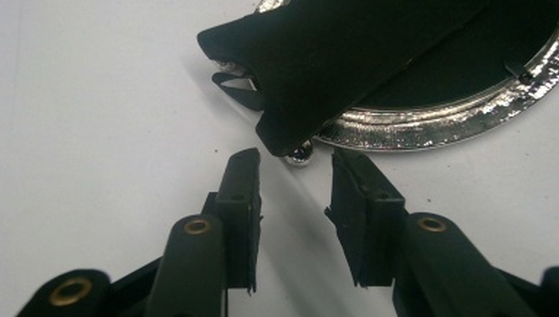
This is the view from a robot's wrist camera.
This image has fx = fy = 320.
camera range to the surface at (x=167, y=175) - 12 cm
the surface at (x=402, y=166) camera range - 13 cm
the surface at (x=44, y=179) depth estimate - 12 cm
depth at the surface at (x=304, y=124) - 11 cm
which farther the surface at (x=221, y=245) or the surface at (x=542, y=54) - the surface at (x=542, y=54)
